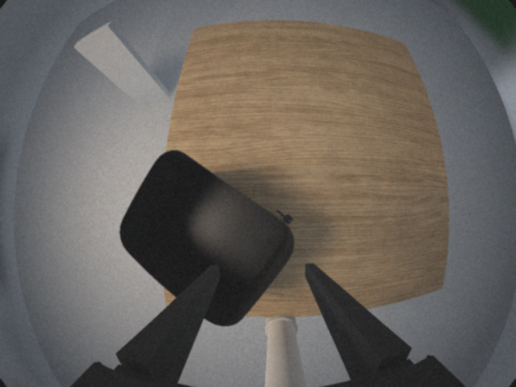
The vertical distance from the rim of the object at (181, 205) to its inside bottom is 0.20 meters.
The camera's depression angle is 83 deg.
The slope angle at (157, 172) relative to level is 90 deg.
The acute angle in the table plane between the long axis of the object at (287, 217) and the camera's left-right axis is 40 deg.
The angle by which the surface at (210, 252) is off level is 0 deg.
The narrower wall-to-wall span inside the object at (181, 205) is 0.22 meters.
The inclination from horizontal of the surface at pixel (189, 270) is 90 deg.
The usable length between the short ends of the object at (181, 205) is 0.29 meters.
